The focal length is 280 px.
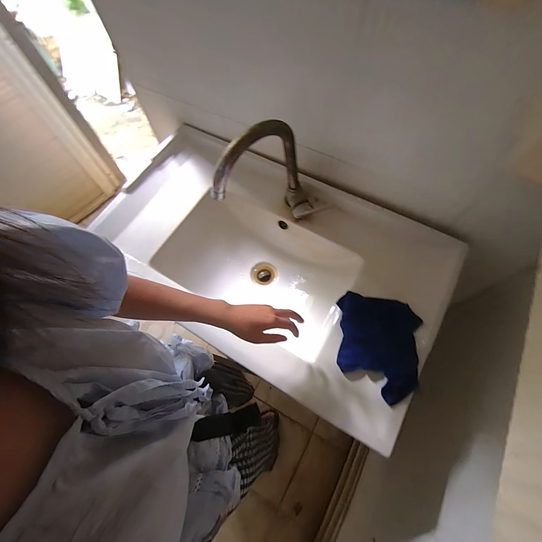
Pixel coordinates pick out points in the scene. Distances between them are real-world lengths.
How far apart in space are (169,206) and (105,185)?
43.59 inches

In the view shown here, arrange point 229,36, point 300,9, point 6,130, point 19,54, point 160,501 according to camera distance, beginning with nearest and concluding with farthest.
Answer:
point 160,501, point 300,9, point 229,36, point 19,54, point 6,130

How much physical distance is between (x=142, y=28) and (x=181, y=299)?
0.639 metres

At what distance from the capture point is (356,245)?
64.8 cm

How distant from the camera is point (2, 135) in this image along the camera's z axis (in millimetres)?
1229

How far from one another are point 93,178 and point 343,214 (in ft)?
4.816

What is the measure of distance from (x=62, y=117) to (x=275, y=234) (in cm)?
123.8

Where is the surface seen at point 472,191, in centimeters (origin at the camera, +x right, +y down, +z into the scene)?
(37.5, -14.7, 51.2)

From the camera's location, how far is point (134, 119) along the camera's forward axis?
2.013 m

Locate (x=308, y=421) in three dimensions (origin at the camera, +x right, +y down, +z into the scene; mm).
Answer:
(165, 661, 1208)

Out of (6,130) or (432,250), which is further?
(6,130)

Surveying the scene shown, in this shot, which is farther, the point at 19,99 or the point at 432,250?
the point at 19,99

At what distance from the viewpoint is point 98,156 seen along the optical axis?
1484 mm

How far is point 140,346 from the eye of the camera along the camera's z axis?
0.261m

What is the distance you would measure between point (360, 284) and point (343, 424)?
11.08 inches

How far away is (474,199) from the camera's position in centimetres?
52.1

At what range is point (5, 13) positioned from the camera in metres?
1.012

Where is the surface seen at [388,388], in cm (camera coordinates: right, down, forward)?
(21.6, 21.6, 50.9)

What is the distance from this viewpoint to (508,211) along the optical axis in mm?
503

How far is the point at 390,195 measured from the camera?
613 millimetres

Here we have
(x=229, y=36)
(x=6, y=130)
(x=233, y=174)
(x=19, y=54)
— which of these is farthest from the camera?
(x=6, y=130)

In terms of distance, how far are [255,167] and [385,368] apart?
563 mm

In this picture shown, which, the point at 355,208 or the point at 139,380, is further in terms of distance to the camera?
the point at 355,208
